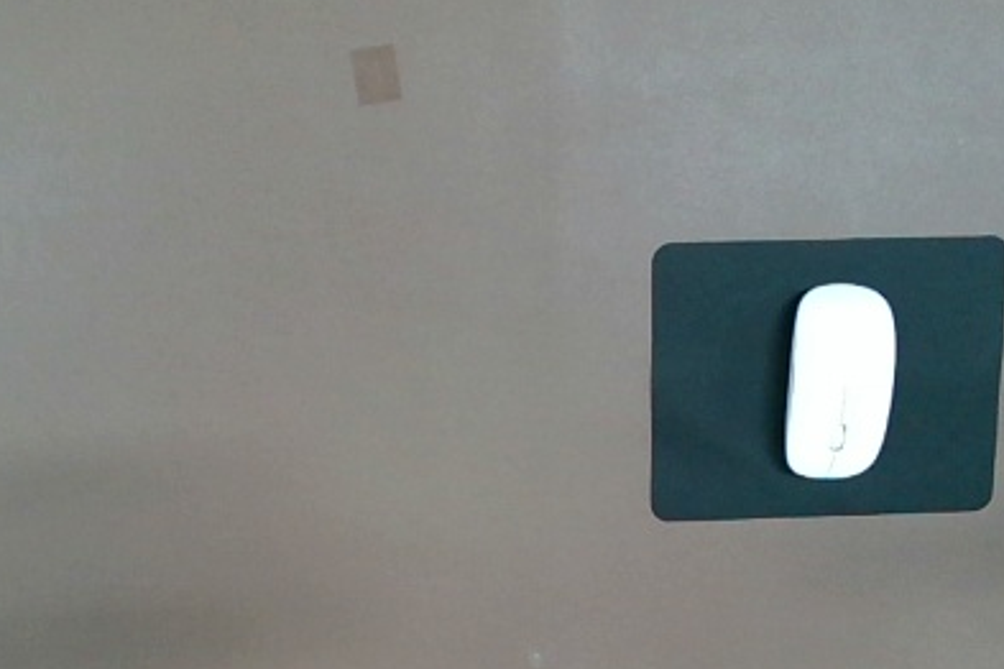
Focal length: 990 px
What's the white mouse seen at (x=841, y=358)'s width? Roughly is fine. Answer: 60mm
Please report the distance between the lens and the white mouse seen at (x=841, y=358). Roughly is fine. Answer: 560mm
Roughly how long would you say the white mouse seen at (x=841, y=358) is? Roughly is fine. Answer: 111mm
